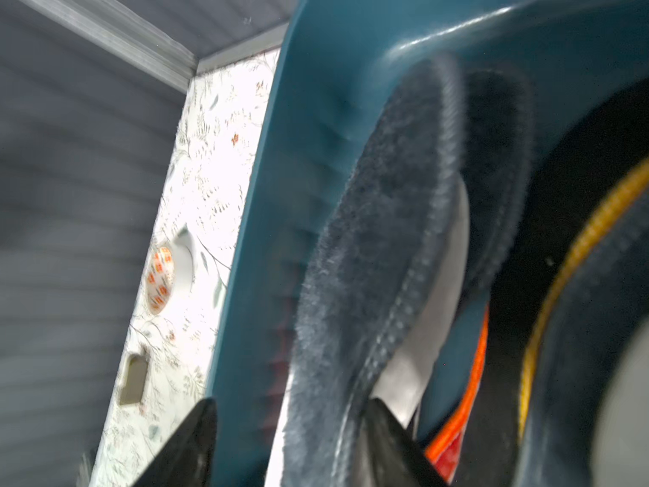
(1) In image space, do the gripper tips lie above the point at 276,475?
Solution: Yes.
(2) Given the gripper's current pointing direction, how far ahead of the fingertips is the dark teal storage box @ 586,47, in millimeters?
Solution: Approx. 81 mm.
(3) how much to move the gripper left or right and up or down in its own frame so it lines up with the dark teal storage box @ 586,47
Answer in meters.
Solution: It's 0.121 m to the right and 0.105 m up in the gripper's frame.
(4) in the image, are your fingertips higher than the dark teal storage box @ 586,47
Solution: No.
